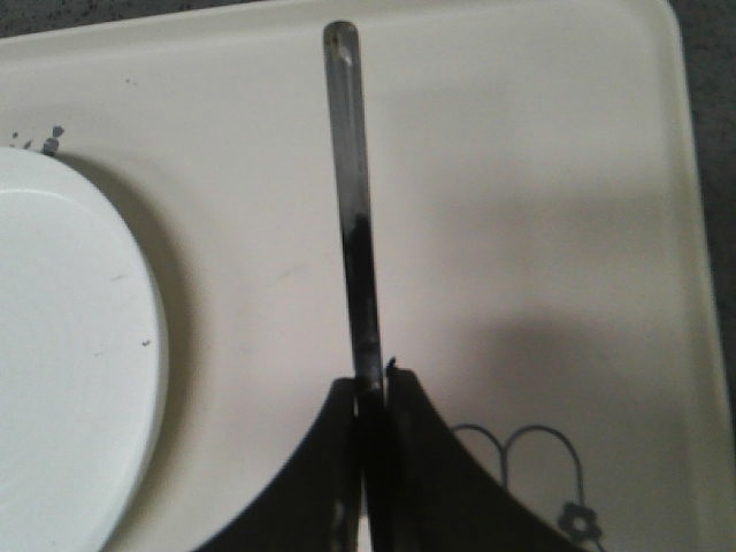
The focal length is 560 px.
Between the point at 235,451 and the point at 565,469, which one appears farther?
the point at 235,451

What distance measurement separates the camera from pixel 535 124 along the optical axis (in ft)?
0.677

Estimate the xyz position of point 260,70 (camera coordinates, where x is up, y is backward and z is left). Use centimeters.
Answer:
(8.0, -23.8, 4.3)

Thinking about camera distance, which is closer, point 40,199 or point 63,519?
point 63,519

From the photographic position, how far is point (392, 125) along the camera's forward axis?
0.219 m

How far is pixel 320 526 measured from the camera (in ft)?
0.216

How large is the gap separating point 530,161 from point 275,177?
0.319 ft

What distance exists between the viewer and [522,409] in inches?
7.31

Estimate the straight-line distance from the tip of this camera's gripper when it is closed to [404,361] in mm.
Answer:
82

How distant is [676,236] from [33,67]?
0.277 metres

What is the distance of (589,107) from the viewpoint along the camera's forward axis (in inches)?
7.99

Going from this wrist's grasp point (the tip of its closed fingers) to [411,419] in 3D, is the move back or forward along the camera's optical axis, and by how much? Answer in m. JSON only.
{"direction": "back", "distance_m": 0.024}

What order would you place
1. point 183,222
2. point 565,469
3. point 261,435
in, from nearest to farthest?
1. point 565,469
2. point 261,435
3. point 183,222

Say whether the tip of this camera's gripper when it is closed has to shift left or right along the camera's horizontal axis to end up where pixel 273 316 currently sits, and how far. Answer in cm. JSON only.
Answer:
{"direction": "left", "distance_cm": 3.7}

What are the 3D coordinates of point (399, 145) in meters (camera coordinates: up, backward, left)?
(0.045, -0.217, -0.014)

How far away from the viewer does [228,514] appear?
20.0 centimetres

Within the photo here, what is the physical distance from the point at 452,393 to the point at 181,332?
0.105 meters

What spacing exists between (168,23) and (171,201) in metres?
0.078

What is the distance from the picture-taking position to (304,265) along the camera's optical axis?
21.4 cm

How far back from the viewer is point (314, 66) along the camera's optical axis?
233 mm

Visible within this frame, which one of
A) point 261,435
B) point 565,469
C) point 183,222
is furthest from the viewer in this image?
point 183,222

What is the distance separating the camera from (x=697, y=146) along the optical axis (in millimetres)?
193

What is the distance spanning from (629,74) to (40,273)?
0.243m

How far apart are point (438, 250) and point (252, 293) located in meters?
0.072

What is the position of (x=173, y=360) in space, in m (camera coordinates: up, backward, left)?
(-0.037, -0.217, 0.073)

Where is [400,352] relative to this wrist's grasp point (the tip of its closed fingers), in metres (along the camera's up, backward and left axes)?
(0.000, -0.083, -0.010)

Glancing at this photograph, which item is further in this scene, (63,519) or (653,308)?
(63,519)
